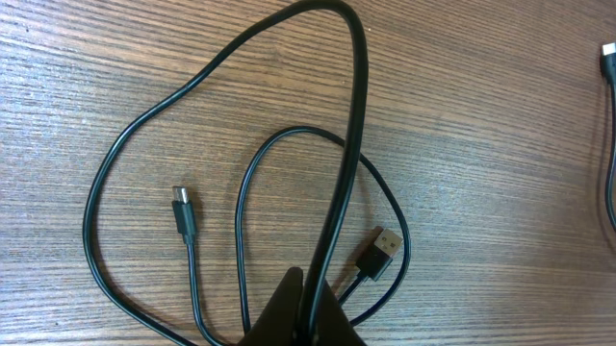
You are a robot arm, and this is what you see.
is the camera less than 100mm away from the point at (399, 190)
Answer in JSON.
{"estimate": false}
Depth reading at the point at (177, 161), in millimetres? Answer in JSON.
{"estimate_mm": 147}
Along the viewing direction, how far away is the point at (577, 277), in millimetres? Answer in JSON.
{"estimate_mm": 242}
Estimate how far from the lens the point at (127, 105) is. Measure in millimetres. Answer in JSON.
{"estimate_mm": 139}
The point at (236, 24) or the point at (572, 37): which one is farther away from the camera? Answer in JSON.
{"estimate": "point at (572, 37)"}
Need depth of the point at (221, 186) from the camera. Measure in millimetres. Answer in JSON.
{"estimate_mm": 154}
